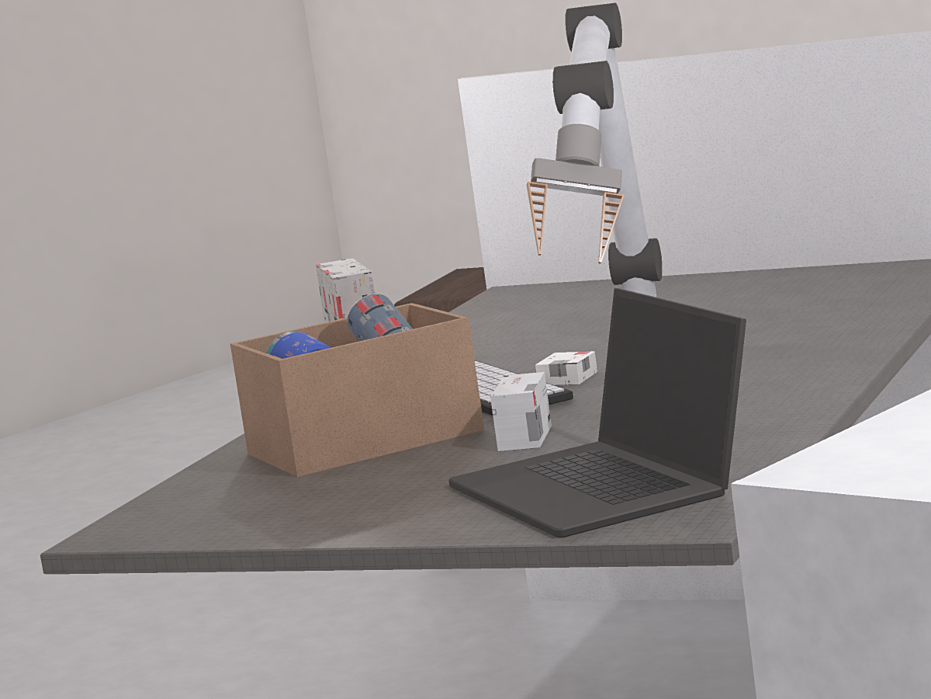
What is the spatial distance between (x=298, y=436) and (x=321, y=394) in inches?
2.65

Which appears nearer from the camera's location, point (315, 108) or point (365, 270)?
point (365, 270)

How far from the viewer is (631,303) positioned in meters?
3.269

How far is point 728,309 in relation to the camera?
416.7 cm

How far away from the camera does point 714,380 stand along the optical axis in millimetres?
3055

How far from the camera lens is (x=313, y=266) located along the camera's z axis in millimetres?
7924

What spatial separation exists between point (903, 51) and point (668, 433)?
4.591ft

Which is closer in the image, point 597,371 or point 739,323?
point 739,323

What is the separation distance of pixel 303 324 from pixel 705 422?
16.095 ft

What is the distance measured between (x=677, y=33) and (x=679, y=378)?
3.849 metres

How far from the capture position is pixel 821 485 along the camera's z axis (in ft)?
8.590

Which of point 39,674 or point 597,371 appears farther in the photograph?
point 39,674

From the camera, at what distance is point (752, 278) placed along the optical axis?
441.3cm

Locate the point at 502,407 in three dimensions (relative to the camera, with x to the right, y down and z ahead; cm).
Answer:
(5.2, 8.1, 339.3)

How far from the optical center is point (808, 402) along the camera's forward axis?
3.440 m

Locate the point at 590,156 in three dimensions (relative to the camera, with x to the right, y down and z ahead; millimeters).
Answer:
(178, -274, 3427)

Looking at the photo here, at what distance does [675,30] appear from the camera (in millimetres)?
6861
